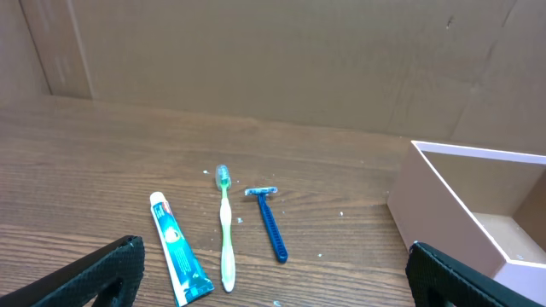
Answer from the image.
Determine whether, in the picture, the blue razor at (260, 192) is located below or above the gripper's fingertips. above
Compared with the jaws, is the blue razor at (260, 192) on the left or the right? left
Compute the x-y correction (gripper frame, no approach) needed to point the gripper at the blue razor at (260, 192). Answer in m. left: 0.017, down: 0.137
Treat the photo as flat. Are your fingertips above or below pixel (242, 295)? above
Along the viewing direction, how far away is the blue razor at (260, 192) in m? 0.372
